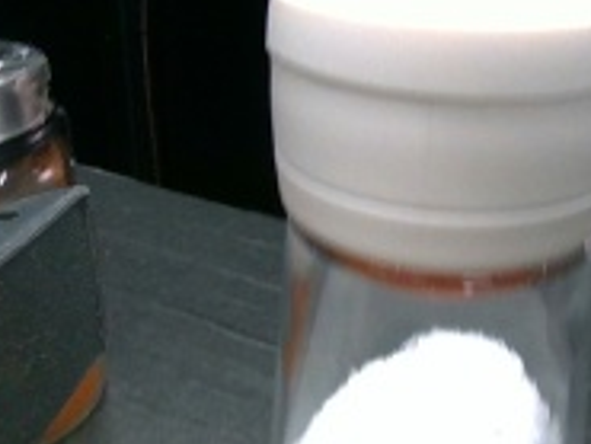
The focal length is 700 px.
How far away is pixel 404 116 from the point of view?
0.084 meters

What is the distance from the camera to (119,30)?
4.223ft

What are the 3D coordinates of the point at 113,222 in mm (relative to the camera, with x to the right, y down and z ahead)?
(-82, -1, 331)

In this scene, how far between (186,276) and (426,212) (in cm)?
20.8

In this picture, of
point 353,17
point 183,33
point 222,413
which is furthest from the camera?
point 183,33

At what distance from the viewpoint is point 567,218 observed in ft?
0.302

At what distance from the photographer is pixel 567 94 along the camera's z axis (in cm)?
8.2

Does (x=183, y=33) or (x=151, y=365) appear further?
(x=183, y=33)

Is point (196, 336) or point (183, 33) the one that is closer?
point (196, 336)

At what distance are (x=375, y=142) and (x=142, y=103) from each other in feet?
4.351

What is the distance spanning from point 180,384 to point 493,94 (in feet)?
0.567

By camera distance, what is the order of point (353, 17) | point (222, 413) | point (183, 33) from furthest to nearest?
point (183, 33) → point (222, 413) → point (353, 17)

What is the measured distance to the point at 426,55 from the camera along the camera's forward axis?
0.261ft

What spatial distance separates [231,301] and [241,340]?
0.080 feet

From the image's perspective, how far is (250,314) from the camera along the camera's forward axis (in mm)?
262

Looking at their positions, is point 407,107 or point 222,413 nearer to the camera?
point 407,107

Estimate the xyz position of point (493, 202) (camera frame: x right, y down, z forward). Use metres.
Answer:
(0.026, -0.002, 0.087)

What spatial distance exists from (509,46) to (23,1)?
1.261 m

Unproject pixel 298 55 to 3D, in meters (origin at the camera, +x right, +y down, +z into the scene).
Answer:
(0.001, -0.022, 0.089)

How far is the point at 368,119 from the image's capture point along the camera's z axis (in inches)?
3.38

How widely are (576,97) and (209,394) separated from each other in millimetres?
169

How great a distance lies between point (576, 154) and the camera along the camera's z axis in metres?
0.087

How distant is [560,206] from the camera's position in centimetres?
9.0
